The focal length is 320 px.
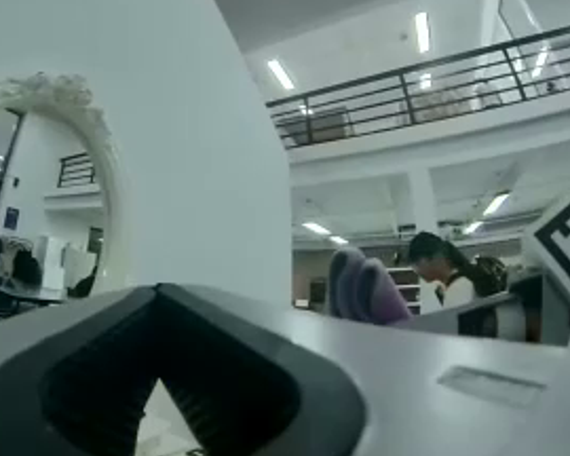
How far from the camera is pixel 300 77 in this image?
5023 mm

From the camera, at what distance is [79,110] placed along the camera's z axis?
56.5cm

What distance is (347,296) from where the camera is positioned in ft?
0.852

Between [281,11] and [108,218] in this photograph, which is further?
[281,11]

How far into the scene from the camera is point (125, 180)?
2.364ft

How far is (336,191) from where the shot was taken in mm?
4430

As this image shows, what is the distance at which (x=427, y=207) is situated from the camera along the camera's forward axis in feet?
12.398

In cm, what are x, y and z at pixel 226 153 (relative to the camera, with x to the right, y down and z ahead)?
(-23.3, -31.3, 133.6)

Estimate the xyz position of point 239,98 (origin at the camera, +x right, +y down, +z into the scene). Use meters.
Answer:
(-0.201, -0.656, 1.560)

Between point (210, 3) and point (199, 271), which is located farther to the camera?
point (210, 3)

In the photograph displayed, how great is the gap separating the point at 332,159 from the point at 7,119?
373.1 centimetres

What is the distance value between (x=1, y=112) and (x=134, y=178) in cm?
38.7

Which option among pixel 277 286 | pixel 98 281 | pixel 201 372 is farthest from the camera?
pixel 277 286

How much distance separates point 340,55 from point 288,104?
50.09 inches

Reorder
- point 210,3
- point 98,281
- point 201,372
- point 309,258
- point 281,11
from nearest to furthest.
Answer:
point 201,372 → point 98,281 → point 210,3 → point 281,11 → point 309,258

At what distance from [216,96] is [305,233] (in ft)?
16.273

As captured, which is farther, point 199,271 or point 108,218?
point 199,271

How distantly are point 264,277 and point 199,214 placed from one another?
2.265 ft

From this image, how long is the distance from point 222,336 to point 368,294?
18.9 centimetres

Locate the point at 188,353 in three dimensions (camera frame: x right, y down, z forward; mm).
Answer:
(-27, 40, 99)

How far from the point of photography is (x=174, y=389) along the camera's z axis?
0.359 feet

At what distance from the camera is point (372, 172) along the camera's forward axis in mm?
3897

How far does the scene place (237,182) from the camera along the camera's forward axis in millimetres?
1421
